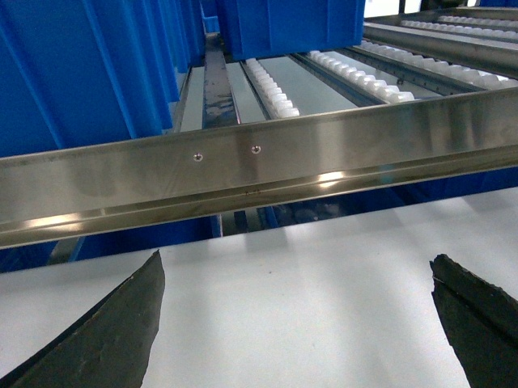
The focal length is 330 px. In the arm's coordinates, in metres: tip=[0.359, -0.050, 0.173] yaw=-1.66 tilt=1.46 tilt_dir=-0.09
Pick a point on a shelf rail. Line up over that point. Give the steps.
Shelf rail: at (259, 166)
Going straight down, the gripper lands: below the picture
Gap right in the picture ≈ -0.018 m
Gap up in the picture ≈ 0.212 m
Picture right, in the arm's axes = (cos(yaw), sin(yaw)) = (cos(-1.66), sin(-1.66)) = (-0.089, -0.996)
Picture up, in the arm's axes = (-sin(yaw), cos(yaw)) = (0.996, -0.089)
Move = gap right × picture right + gap up × picture up = -0.018 × (-0.089, -0.996) + 0.212 × (0.996, -0.089) = (0.213, -0.001) m
New position = tip + move = (0.359, -0.050) + (0.213, -0.001) = (0.572, -0.051) m
Distance to move = √(0.213² + (-0.001)²) = 0.213 m
Lined up before moving (within 0.02 m)? 0.213 ≥ 0.02, so no
